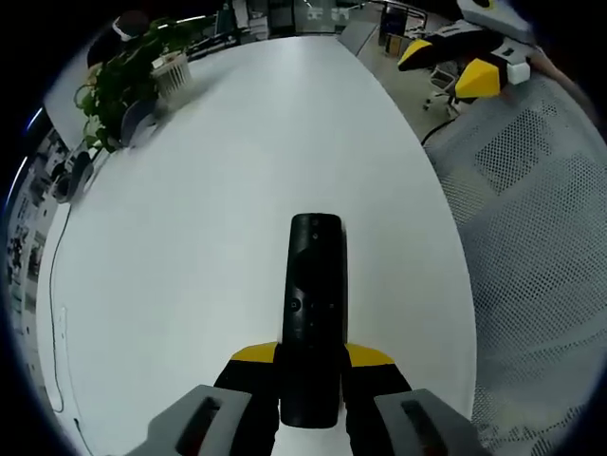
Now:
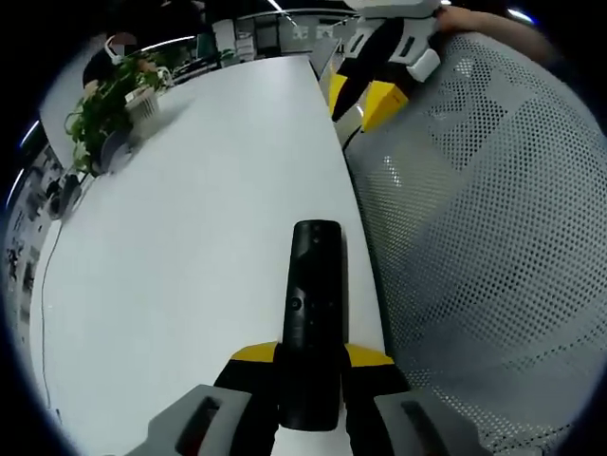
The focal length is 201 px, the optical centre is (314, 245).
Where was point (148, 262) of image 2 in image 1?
[216, 259]
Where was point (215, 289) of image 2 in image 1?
hidden
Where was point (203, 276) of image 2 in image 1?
hidden
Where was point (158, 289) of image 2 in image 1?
[242, 296]
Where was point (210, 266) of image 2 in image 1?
hidden
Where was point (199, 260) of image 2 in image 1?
hidden
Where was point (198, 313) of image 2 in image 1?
hidden
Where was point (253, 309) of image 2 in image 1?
[381, 314]
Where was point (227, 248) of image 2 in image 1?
hidden
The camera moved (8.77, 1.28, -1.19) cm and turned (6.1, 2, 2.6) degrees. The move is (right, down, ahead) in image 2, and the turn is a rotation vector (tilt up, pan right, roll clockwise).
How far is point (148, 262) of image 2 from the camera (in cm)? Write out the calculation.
In image 1: (216, 259)
Lens distortion: too large to triangulate
Depth ≈ 15.2 cm
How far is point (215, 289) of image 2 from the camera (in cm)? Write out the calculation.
In image 1: hidden, so can't triangulate
Depth ≈ 14.2 cm
